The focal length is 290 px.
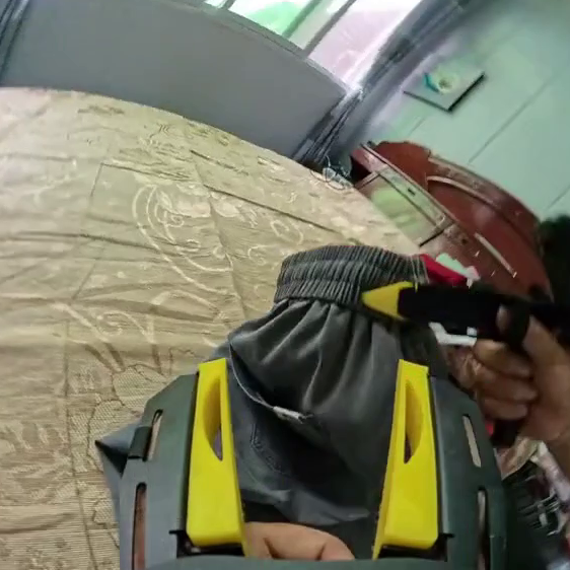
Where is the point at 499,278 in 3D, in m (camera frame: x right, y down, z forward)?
(0.996, -0.094, 1.131)

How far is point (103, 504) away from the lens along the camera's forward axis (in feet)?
0.53

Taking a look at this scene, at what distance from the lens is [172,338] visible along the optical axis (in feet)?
1.12

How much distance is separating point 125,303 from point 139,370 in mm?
103

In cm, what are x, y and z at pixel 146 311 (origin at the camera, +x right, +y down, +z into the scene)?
(-18.1, 2.7, 35.3)

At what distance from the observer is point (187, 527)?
4.9cm

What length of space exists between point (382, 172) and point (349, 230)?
964 mm

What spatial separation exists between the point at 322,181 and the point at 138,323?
1.59 m

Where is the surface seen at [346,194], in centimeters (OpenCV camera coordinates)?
(36.5, -57.5, 175.1)

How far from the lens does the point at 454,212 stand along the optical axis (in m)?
1.52

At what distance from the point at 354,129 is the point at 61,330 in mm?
2653

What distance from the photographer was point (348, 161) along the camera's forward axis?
229.4 centimetres

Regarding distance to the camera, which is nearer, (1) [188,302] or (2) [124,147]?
(1) [188,302]

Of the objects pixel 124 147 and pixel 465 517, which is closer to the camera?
pixel 465 517

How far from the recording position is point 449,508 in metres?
0.05

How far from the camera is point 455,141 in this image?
1.66 metres

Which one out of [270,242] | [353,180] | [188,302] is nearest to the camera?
[188,302]

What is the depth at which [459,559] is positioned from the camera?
36mm

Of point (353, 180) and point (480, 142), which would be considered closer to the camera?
point (480, 142)

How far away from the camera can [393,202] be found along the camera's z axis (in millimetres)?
1694

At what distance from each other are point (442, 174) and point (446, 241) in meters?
0.59

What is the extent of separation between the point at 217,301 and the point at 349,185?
1743 mm

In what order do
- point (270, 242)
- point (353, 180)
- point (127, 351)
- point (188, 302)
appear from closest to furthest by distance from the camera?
1. point (127, 351)
2. point (188, 302)
3. point (270, 242)
4. point (353, 180)
